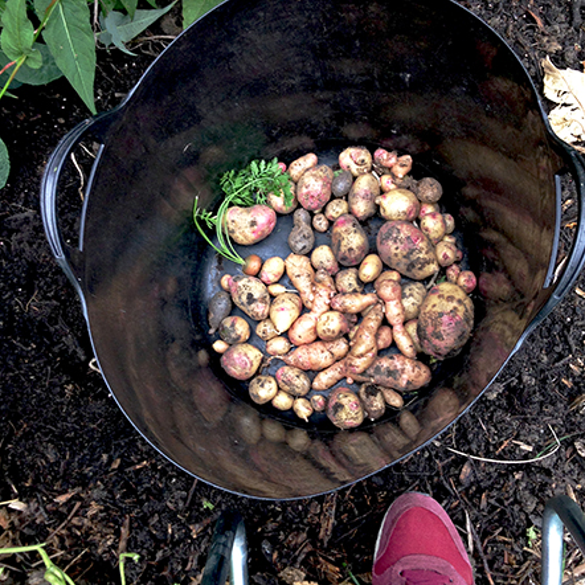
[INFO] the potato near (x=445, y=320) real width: 5.5 cm
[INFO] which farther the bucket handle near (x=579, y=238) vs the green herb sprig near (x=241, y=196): the green herb sprig
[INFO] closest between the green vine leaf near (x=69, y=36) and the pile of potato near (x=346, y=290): the green vine leaf
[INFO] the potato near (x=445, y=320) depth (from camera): 71.2 cm
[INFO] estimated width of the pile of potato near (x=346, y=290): 29.5 cm
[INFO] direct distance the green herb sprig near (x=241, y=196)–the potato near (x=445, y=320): 25.3 cm
